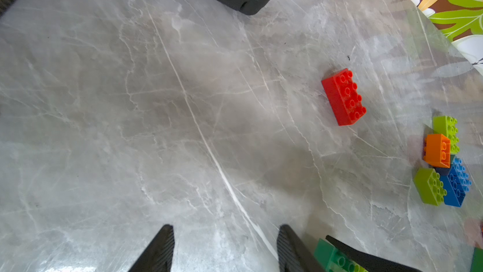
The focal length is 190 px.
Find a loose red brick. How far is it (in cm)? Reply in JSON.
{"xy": [343, 97], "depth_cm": 25.1}
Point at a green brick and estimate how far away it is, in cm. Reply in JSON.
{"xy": [334, 260], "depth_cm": 19.0}
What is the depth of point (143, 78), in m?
0.17
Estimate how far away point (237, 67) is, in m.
0.21
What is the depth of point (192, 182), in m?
0.18
